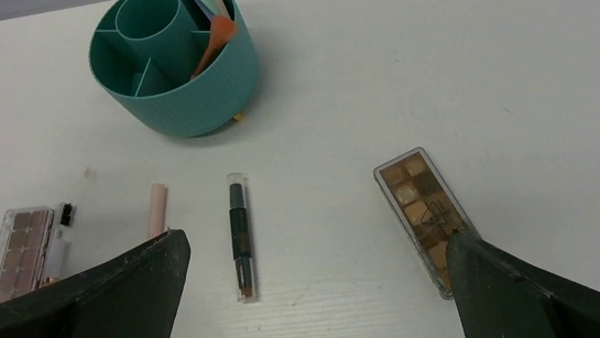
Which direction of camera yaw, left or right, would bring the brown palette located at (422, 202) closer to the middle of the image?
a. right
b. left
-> a
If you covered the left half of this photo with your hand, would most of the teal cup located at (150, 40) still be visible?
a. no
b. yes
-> a
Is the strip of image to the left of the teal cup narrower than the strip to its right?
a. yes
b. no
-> a
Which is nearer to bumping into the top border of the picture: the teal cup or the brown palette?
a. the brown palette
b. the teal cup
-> b
